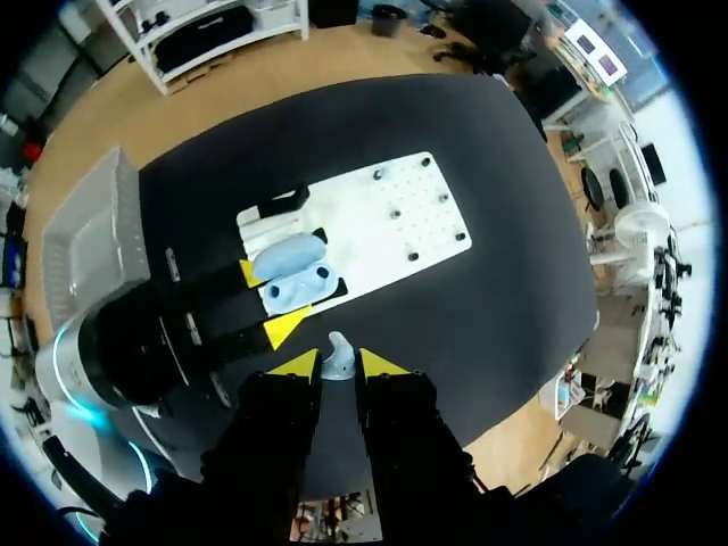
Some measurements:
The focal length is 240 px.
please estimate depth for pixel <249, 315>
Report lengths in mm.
291 mm
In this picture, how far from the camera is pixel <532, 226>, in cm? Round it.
34 cm
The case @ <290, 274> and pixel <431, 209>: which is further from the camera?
pixel <431, 209>
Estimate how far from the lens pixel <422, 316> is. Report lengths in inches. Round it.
12 in
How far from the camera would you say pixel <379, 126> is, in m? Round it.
0.33 m
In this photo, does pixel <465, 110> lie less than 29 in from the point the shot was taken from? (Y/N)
Y
